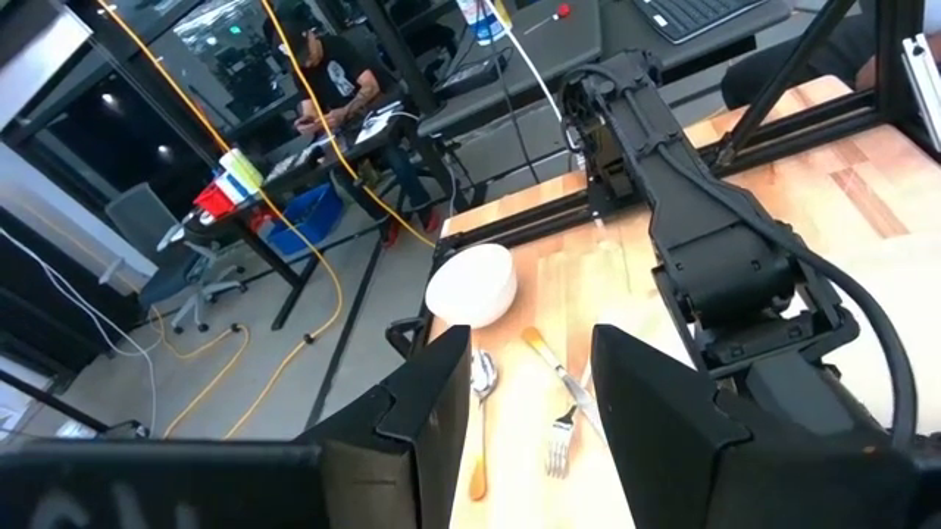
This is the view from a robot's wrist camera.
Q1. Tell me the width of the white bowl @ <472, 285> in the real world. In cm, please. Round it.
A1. 14cm.

